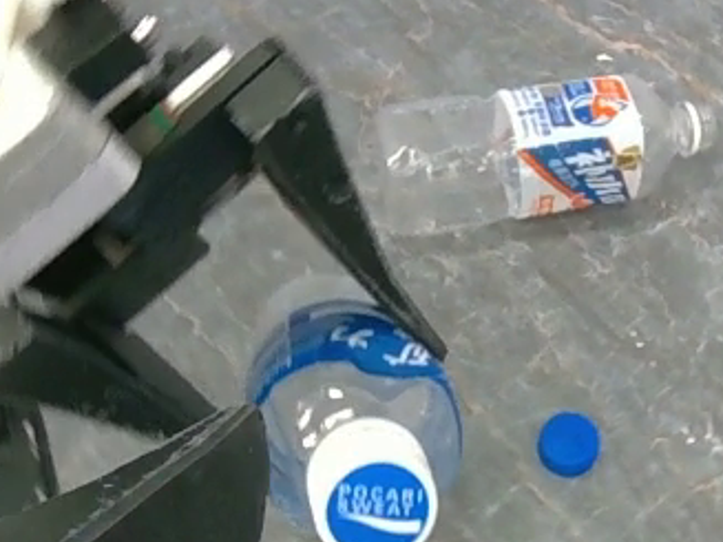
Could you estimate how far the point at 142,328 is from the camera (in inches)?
20.38

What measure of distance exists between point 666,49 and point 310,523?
0.477 m

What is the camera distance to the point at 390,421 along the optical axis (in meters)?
0.259

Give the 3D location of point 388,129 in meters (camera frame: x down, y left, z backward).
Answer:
(-0.074, -0.016, -0.513)

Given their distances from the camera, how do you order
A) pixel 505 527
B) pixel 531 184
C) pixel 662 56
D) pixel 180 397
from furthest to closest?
pixel 662 56 → pixel 531 184 → pixel 505 527 → pixel 180 397

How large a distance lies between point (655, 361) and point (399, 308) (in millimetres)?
233

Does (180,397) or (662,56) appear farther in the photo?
(662,56)

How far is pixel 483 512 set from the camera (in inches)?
17.39

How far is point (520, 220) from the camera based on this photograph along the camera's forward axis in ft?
1.796

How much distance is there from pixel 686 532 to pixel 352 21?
40.3 cm

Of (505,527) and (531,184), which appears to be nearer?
(505,527)

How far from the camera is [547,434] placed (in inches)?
17.78

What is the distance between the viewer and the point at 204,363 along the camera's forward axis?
1.652ft

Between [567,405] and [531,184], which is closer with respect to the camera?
[567,405]

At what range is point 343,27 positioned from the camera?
65.6 cm

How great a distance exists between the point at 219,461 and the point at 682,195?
47.4cm

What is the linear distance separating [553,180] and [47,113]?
0.362 m

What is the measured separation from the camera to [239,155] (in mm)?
276

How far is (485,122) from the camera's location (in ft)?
1.661

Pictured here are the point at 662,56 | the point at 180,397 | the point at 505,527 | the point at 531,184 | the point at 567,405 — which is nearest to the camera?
the point at 180,397

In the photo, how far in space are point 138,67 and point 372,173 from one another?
1.253 ft

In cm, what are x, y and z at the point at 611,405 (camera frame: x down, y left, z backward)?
(6.8, -12.6, -46.9)

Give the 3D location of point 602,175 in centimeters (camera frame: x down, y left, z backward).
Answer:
(-5.2, -13.2, -51.2)
